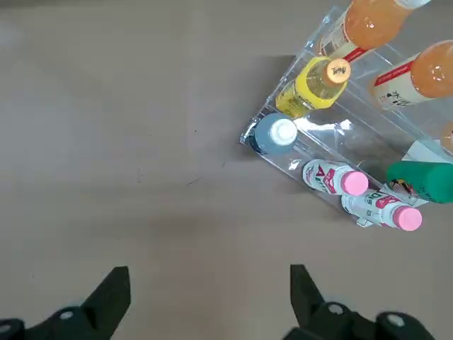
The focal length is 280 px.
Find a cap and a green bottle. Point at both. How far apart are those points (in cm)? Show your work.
Cap: at (354, 182), depth ≈ 43.5 cm
Green bottle: at (427, 180), depth ≈ 43.0 cm
Offset across the image ≈ 11.3 cm
Depth offset = 43.5 − 43.0 = 0.5 cm
Distance = √(offset across the image² + depth offset²) = √(11.3² + 0.5²) = 11.3 cm
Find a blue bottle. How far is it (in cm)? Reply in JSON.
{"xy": [274, 134], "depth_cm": 40.7}
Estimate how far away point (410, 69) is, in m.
0.334
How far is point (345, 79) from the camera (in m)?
0.315
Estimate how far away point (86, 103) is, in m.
0.612
